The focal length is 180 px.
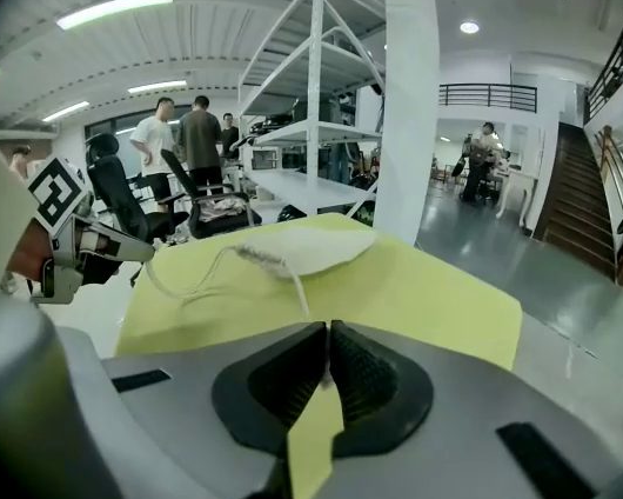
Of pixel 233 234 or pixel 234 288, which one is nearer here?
pixel 234 288

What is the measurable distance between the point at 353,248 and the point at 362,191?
99.9 centimetres

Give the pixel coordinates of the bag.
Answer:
[305,246]

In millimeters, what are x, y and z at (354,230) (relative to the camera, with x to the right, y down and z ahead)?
(126, -57, 511)

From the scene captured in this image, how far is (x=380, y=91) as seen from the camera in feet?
3.055

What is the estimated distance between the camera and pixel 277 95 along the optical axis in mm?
1276

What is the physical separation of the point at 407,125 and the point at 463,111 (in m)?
6.108

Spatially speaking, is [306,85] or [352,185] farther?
[352,185]

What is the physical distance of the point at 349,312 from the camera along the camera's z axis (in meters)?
0.258

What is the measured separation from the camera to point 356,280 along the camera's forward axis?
319mm

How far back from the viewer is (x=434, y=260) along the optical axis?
357 mm

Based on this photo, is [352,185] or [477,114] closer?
[352,185]

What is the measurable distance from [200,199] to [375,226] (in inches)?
43.56

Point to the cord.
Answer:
(301, 293)

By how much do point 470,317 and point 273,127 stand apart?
178.1 cm

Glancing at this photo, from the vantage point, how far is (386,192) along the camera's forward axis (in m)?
0.963

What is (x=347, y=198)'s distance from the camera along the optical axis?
107.8cm

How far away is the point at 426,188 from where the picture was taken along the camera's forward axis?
36.19 inches

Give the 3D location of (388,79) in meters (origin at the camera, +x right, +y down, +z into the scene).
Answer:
(0.401, -0.924, 0.670)
